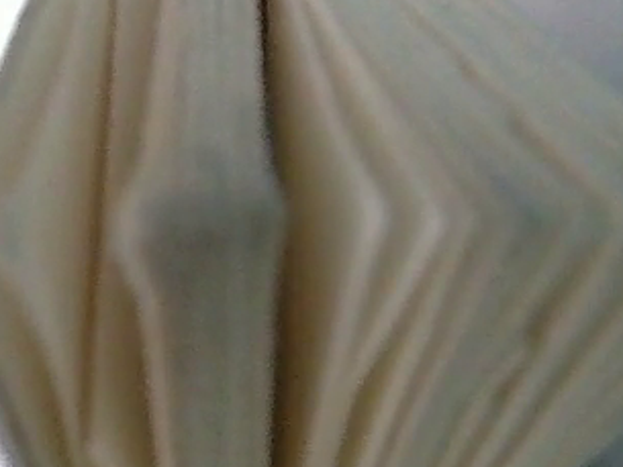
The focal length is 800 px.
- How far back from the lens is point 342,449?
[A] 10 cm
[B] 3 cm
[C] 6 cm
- [C] 6 cm
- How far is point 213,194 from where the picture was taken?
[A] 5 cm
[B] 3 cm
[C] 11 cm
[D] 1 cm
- [A] 5 cm
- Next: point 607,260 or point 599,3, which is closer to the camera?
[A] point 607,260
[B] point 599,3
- [A] point 607,260
